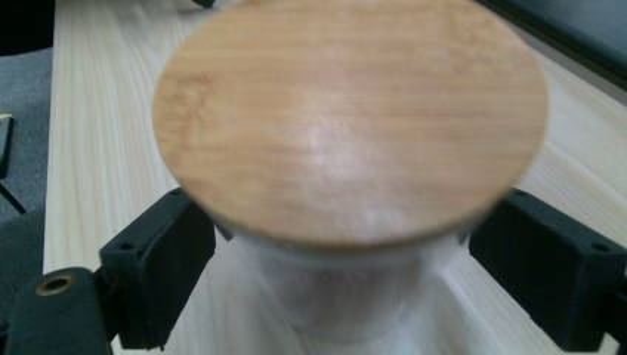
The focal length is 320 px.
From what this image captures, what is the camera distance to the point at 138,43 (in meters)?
0.229

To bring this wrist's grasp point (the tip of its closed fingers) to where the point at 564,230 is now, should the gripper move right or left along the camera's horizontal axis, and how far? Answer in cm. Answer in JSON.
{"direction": "right", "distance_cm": 4.0}

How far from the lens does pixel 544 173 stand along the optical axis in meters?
0.142

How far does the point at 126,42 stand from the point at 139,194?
0.468ft

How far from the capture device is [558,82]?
0.174m

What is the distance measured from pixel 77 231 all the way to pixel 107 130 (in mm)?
63

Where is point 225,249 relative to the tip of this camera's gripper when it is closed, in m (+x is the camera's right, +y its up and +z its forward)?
(-0.045, -0.023, 0.020)

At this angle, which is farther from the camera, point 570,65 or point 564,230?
point 570,65

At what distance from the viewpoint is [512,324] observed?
4.28 inches

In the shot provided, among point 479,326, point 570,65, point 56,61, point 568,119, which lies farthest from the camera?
point 56,61

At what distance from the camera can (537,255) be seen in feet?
0.216

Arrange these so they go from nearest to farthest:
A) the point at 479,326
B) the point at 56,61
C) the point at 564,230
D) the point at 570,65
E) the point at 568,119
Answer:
the point at 564,230 → the point at 479,326 → the point at 568,119 → the point at 570,65 → the point at 56,61

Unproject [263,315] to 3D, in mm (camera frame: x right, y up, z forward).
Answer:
(-18, -50, 117)

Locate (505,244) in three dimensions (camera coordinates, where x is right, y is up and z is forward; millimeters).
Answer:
(46, -16, 76)

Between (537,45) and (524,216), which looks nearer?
(524,216)

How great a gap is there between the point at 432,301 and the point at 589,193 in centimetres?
8.5

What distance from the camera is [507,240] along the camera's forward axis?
7.5 centimetres

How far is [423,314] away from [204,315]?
0.079m

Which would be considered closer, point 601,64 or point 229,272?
point 229,272

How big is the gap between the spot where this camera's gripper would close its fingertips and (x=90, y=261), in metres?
0.108

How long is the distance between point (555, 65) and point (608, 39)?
27 mm

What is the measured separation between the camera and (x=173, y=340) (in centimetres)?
11.4

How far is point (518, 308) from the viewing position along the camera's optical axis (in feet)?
0.366

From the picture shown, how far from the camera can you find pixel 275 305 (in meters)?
0.118

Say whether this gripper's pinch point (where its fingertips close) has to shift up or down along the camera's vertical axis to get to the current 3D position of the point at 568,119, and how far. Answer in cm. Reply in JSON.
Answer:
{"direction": "up", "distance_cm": 3.5}

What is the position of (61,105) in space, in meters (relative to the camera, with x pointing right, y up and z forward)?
(-0.153, 0.043, 0.194)

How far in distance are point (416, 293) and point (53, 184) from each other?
176 millimetres
